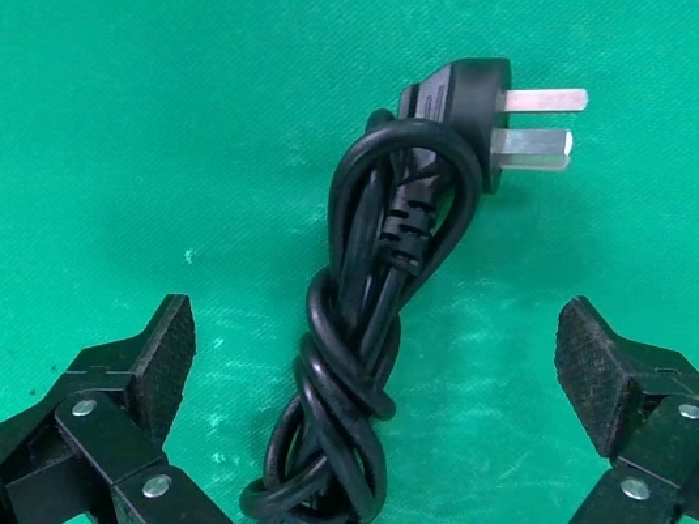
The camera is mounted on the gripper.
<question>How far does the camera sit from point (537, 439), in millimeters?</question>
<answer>Approximately 210 millimeters.</answer>
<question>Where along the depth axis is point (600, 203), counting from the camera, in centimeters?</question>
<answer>Approximately 19.6 centimeters.</answer>
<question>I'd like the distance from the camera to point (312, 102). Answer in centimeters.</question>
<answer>Approximately 19.0 centimeters.</answer>
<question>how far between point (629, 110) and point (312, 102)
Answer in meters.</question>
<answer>Approximately 0.105 meters.</answer>
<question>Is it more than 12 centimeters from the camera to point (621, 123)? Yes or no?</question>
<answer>Yes.</answer>
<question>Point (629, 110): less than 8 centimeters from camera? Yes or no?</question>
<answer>No.</answer>
